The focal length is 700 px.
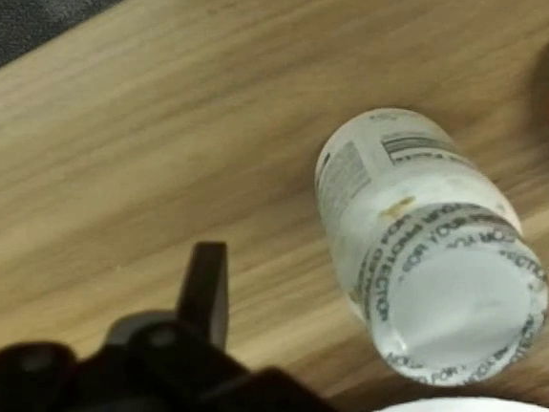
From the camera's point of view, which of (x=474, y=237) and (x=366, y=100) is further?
(x=366, y=100)

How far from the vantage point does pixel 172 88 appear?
0.213m

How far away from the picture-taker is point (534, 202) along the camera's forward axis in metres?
0.233

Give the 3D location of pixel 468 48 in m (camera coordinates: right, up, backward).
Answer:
(0.059, 0.048, -0.212)

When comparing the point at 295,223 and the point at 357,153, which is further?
the point at 295,223

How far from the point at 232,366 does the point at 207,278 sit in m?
0.032

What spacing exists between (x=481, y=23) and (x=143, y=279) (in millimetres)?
137

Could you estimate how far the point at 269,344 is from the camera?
251mm

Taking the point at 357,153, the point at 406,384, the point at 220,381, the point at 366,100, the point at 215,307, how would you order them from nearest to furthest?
the point at 220,381 < the point at 215,307 < the point at 357,153 < the point at 366,100 < the point at 406,384

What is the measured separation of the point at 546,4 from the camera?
0.680ft

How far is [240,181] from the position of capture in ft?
0.742

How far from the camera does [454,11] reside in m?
0.207

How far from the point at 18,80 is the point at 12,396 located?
134mm

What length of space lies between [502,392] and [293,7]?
0.162 m

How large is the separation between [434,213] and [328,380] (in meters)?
0.126

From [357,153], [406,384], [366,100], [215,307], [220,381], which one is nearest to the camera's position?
[220,381]

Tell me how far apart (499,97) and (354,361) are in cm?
10.6

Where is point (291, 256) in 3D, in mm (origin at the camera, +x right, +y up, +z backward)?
(6, -17, -238)

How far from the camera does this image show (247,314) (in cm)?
24.6

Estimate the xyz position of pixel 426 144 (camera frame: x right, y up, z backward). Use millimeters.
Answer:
(40, 16, -183)

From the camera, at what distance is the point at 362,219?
164mm

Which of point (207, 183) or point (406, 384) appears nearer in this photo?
point (207, 183)

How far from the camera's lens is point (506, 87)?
217 mm
